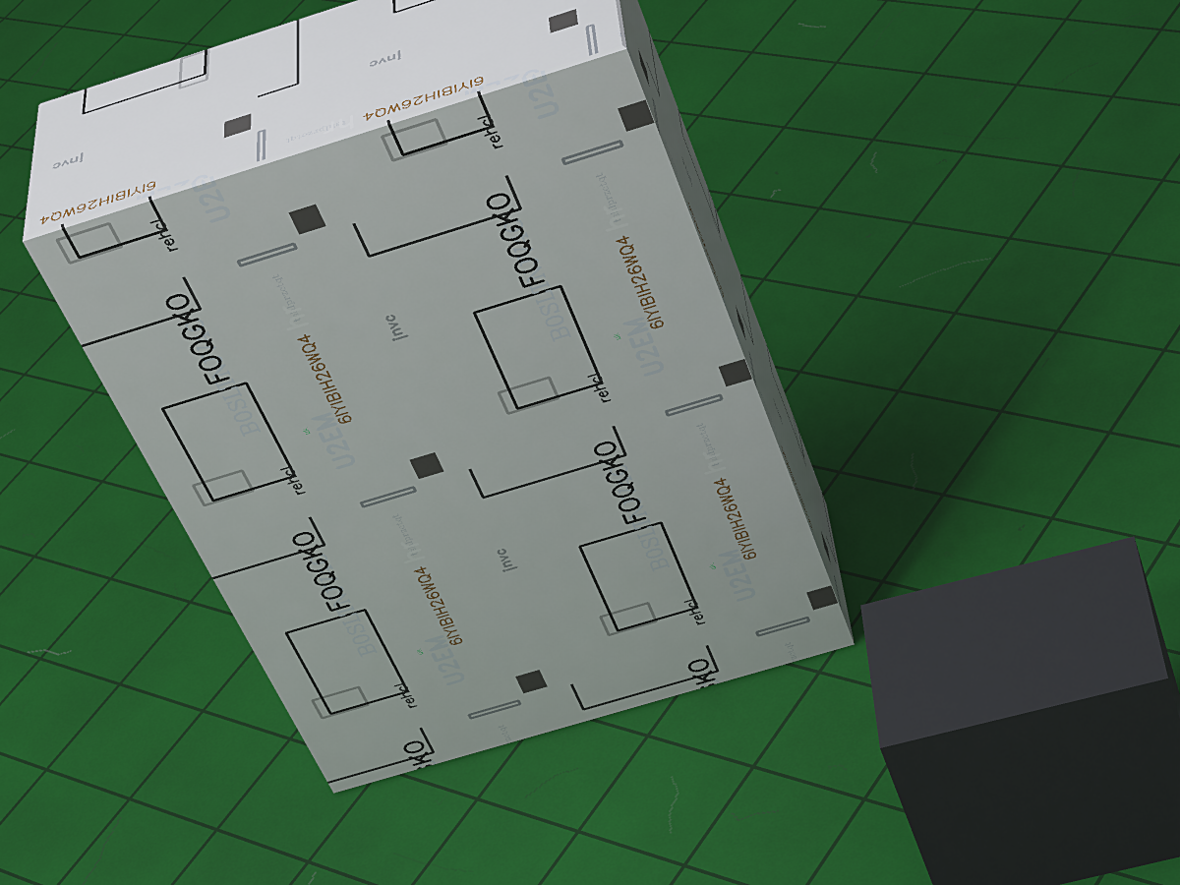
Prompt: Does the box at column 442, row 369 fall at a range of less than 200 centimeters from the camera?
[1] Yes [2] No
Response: 1

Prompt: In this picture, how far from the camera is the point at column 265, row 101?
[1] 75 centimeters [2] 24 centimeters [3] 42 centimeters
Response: 1

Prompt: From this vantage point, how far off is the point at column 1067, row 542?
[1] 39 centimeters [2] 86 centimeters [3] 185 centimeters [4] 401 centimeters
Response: 2

